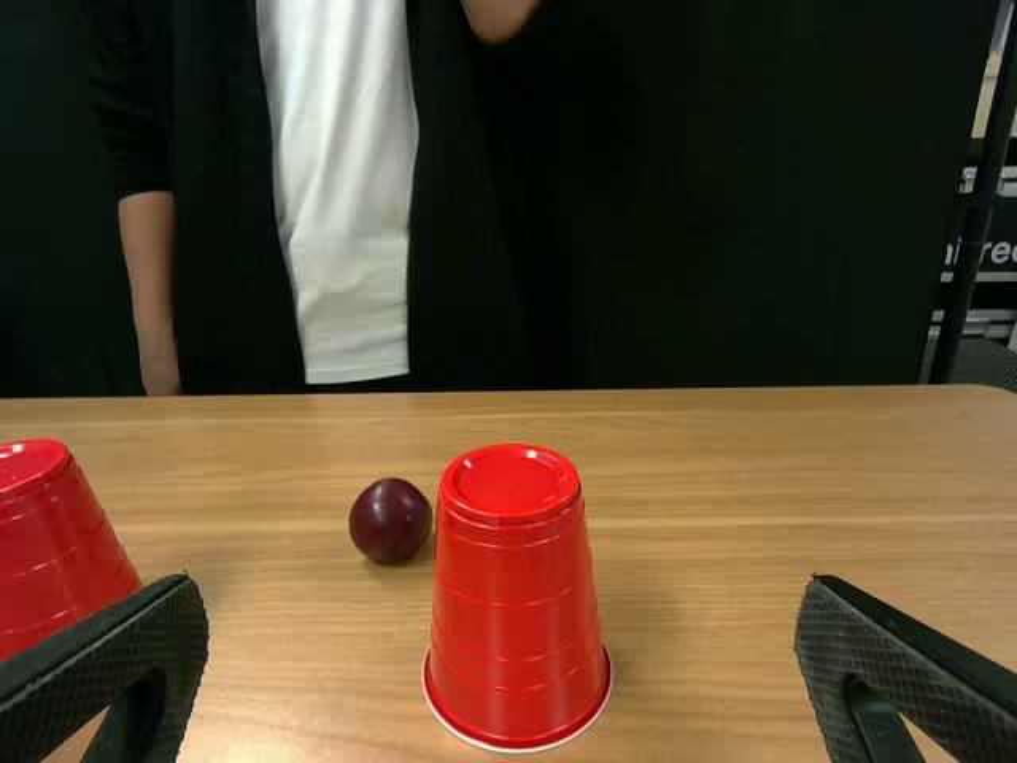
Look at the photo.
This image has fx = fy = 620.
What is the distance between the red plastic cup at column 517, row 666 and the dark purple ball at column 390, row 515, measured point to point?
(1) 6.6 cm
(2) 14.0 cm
(2)
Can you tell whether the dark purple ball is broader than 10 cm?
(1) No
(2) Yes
(1)
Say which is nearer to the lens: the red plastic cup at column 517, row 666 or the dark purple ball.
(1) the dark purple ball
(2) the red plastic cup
(2)
